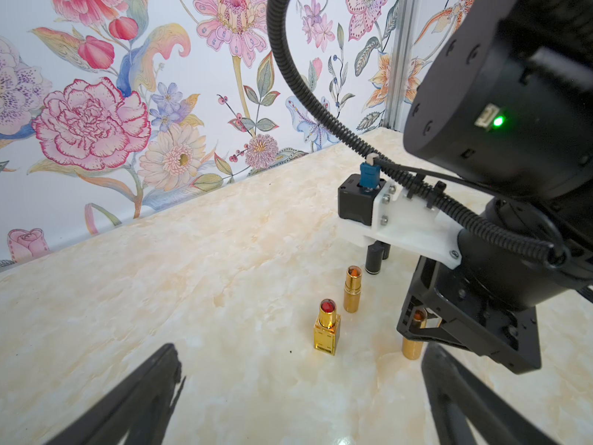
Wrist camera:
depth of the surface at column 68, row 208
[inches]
17.4 in

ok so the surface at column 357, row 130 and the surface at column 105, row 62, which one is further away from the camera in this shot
The surface at column 357, row 130

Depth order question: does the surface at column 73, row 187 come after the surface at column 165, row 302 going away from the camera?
Yes

